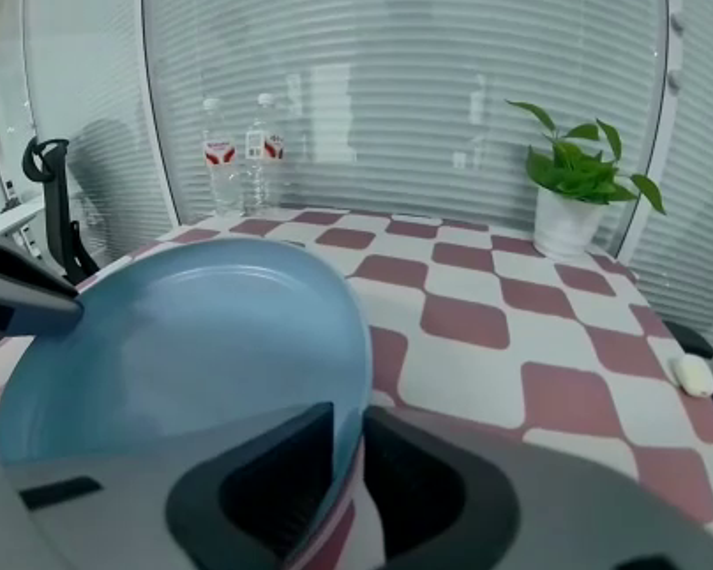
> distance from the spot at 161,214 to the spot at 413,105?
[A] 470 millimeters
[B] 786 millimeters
[B] 786 millimeters
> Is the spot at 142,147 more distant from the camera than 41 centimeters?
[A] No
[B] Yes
[B] Yes
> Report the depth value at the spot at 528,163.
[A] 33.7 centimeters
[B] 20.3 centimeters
[A] 33.7 centimeters
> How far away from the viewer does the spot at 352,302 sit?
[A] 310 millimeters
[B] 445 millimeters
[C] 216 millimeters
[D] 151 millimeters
[D] 151 millimeters
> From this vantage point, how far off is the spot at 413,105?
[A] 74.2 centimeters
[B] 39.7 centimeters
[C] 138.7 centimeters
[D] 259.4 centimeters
[B] 39.7 centimeters
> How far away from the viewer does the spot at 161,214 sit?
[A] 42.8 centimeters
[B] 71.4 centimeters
[B] 71.4 centimeters
